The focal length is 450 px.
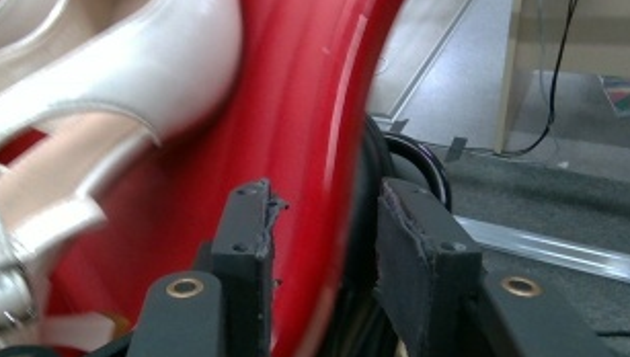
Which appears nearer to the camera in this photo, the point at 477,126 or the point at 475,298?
the point at 475,298

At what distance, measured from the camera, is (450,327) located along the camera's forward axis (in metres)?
0.079

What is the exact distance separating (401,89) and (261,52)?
1870 mm

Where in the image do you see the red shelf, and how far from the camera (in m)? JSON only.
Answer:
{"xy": [308, 122], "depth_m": 0.159}

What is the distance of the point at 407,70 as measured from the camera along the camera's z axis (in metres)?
2.088

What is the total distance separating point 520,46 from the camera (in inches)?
53.86

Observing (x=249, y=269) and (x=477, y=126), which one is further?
(x=477, y=126)

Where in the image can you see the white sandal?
[60,78]

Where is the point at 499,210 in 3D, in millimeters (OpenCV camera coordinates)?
(577, 101, 1425)

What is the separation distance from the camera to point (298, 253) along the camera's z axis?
5.41 inches

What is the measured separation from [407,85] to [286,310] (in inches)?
77.65

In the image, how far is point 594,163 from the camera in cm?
151.1

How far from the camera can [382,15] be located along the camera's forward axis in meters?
0.162

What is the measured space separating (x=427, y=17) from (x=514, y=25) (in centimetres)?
120.8

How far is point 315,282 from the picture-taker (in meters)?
0.132

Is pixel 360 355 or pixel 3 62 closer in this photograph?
pixel 3 62

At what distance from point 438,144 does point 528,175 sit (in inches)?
12.99

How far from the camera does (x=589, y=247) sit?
127.7 centimetres

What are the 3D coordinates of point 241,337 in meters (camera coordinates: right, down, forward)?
(-0.014, 0.029, 0.080)
